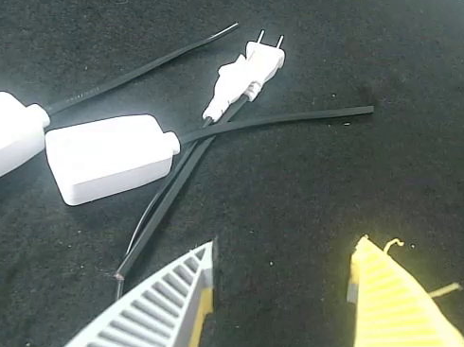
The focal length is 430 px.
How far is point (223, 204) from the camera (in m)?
0.21
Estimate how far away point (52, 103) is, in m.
0.22
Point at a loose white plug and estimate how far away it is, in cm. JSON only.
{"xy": [247, 73], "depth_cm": 24.9}
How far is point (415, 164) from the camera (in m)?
0.26
